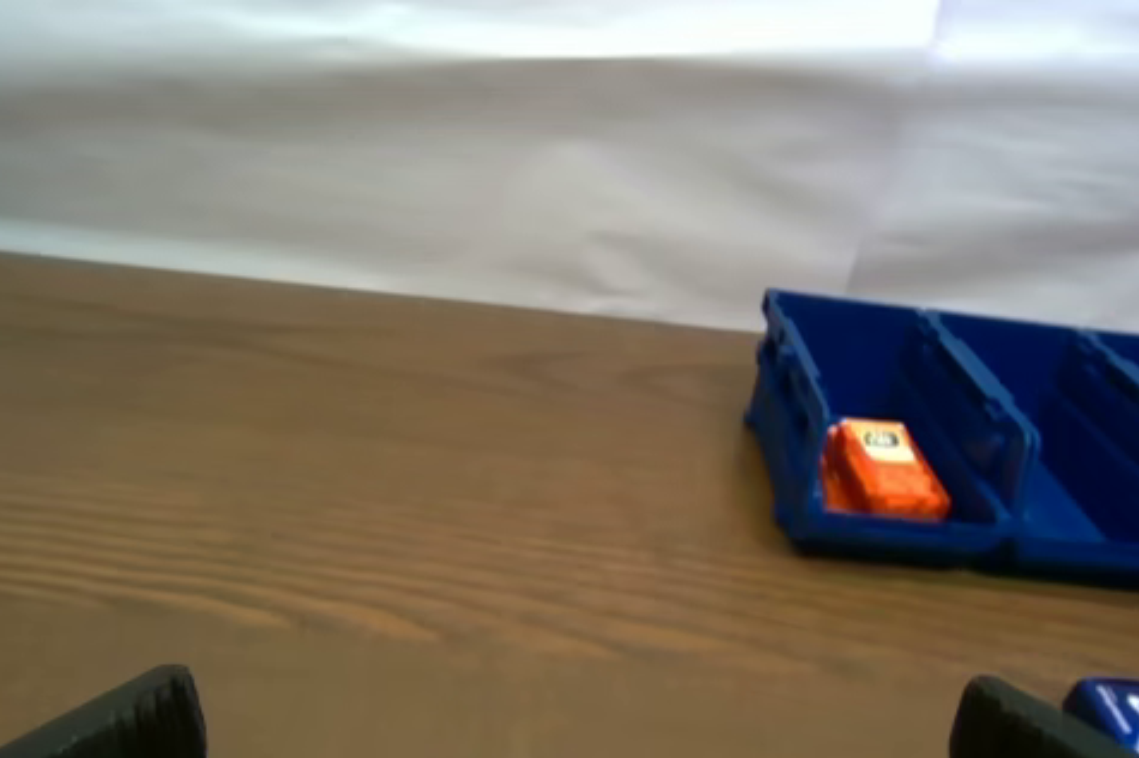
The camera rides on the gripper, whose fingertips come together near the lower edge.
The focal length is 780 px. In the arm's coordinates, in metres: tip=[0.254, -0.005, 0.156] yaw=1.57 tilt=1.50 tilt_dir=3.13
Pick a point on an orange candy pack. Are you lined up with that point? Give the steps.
Orange candy pack: pixel (878, 478)
Where the gripper would land if lowered vertically: below the image
Gap right in the image ≈ 0.152 m
Gap up in the image ≈ 0.253 m
Image right, in the arm's axes = (cos(yaw), sin(yaw)) = (cos(1.57), sin(1.57)) = (0.001, 1.000)
Image up, in the arm's axes = (-sin(yaw), cos(yaw)) = (-1.000, 0.001)
Move = gap right × image right + gap up × image up = 0.152 × (0.001, 1.000) + 0.253 × (-1.000, 0.001) = (-0.253, 0.152) m
New position = tip + move = (0.254, -0.005) + (-0.253, 0.152) = (0.001, 0.147) m
Distance to move = √((-0.253)² + 0.152²) = 0.295 m
Lined up (within 0.02 m)? 0.295 ≥ 0.02, so no
